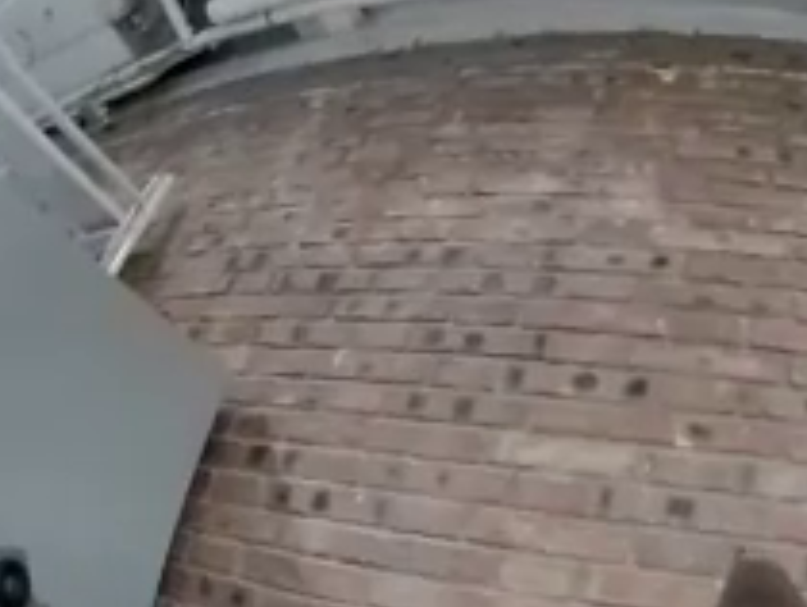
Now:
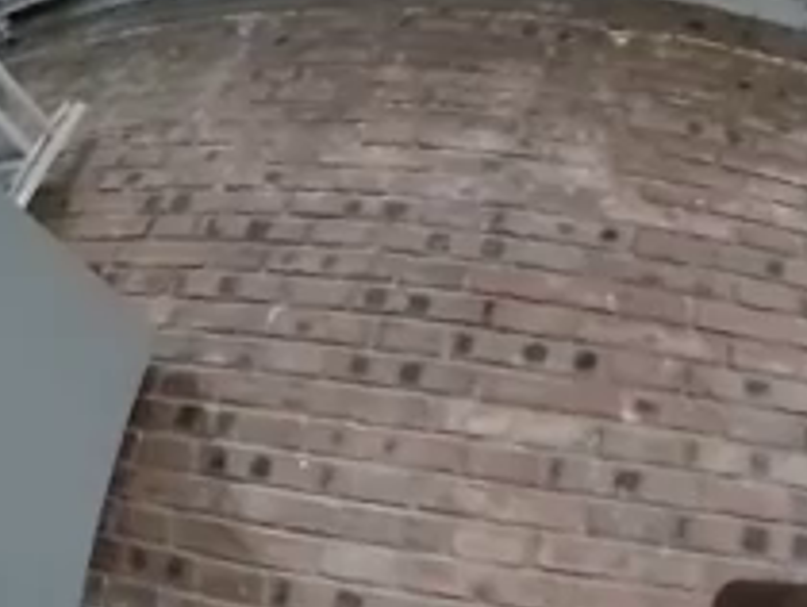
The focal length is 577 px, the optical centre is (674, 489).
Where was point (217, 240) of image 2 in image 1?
[290, 292]
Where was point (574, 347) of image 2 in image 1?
[625, 374]
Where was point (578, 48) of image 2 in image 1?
[625, 88]
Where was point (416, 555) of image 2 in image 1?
[463, 587]
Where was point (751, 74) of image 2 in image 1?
[800, 95]
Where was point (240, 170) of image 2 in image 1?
[312, 229]
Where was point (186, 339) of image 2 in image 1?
[259, 384]
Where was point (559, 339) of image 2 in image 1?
[609, 367]
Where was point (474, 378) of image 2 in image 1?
[525, 410]
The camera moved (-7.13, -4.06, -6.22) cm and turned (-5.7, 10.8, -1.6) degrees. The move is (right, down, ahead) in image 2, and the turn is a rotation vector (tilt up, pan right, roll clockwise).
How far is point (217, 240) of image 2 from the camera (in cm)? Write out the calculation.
In image 1: (290, 292)
Lens distortion: too large to triangulate
Depth by eye ≈ 81.9 cm
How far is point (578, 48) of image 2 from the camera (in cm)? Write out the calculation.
In image 1: (625, 88)
Lens distortion: too large to triangulate
Depth by eye ≈ 102.9 cm
